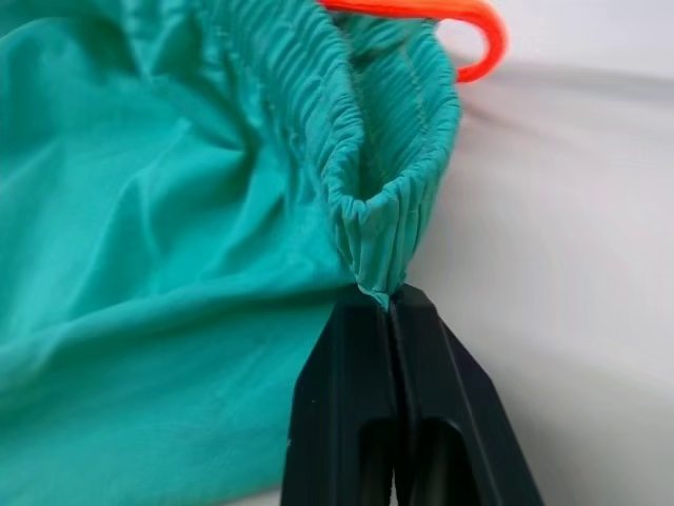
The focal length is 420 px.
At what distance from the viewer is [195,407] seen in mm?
94

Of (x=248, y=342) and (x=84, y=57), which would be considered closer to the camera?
(x=248, y=342)

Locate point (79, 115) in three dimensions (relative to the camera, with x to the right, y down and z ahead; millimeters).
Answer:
(-97, -52, 155)

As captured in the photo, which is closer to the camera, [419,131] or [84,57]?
[419,131]

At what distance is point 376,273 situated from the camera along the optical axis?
80 mm

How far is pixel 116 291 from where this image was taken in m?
0.113

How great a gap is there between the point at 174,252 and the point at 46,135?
0.082 metres

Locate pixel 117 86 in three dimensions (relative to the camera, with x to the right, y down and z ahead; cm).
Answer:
(-8.3, -6.3, 15.6)

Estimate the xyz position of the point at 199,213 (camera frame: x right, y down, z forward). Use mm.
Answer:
(-41, -12, 126)

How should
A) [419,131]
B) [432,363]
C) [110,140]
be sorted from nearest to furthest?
1. [432,363]
2. [419,131]
3. [110,140]

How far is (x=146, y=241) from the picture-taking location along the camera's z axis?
121 mm

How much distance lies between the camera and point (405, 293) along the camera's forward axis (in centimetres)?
7.7

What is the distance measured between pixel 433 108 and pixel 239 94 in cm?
7.3

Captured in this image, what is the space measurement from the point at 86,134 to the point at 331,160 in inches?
4.53

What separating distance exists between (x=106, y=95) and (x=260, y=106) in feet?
0.226

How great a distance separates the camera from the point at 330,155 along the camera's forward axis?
9.1cm

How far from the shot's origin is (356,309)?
0.243ft

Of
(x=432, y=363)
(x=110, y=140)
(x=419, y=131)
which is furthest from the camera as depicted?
(x=110, y=140)

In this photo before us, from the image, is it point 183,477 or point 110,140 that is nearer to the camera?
point 183,477

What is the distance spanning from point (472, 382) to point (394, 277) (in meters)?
0.025

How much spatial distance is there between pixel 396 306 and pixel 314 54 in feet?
0.231

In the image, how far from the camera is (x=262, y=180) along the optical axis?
0.410 ft

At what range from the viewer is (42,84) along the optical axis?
0.510 feet
